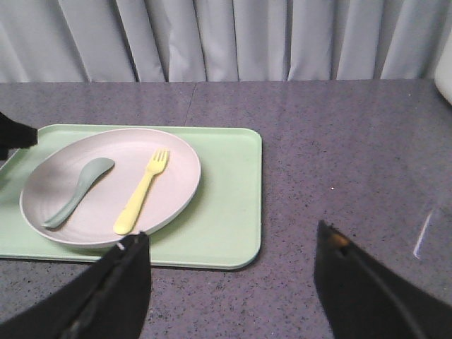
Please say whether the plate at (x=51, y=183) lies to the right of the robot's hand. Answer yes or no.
No.
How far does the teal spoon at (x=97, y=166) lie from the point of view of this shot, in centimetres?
About 48.9 cm.
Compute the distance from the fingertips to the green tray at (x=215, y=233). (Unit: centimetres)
About 29.9 cm.
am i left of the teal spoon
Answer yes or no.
No.
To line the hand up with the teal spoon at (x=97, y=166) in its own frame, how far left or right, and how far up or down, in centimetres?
18.2 cm left / 10.7 cm down.
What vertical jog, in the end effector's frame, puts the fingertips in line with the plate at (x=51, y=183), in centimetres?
12.3 cm down.
